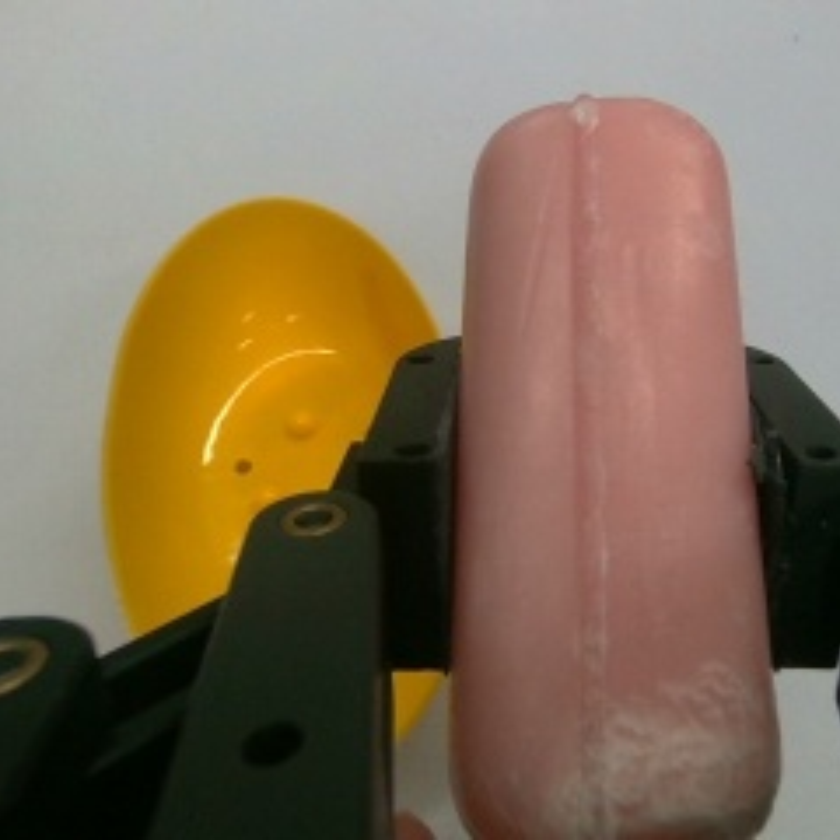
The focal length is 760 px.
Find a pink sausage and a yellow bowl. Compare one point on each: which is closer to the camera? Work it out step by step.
Pink sausage: pixel (607, 474), depth ≈ 7.9 cm
Yellow bowl: pixel (246, 404), depth ≈ 18.8 cm
Depths: 7.9 < 18.8
Closer: pink sausage
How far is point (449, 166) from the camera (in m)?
0.263
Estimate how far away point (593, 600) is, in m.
0.075
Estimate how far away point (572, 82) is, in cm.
28.9
